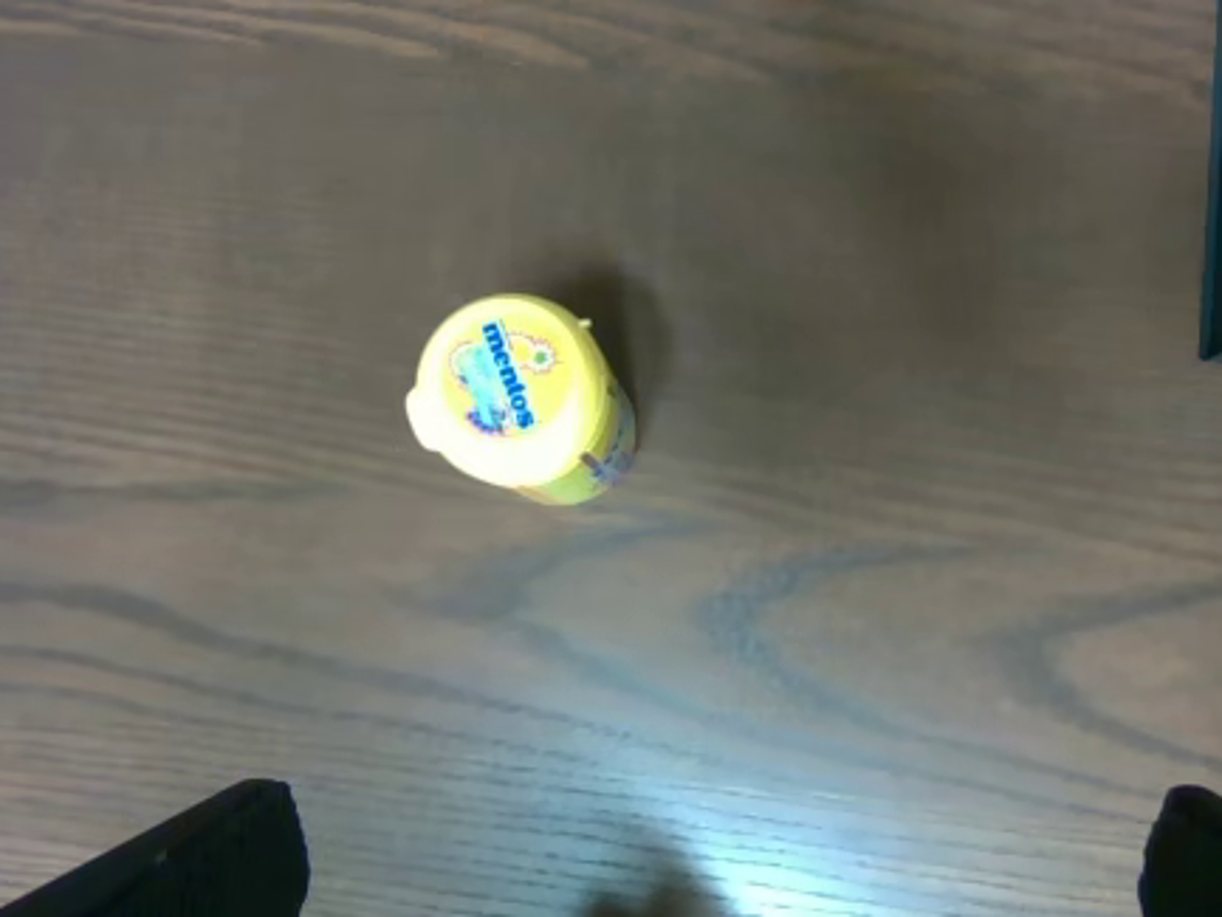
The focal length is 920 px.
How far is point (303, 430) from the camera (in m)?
0.360
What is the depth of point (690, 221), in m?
0.362
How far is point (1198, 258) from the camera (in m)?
0.351
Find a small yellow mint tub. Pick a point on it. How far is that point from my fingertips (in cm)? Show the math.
Where the fingertips would meet: pixel (705, 834), depth ≈ 9.5 cm
Small yellow mint tub: pixel (517, 399), depth ≈ 26.3 cm
Forward = object depth - fingertip depth = 26.3 - 9.5 = 16.8 cm
Right of the fingertips ≈ -5.5 cm
Down from the fingertips ≈ -6.5 cm
Distance = sqrt(forward^2 + right^2 + down^2) = sqrt(16.8^2 + (-5.5)^2 + (-6.5)^2) = 18.8 cm
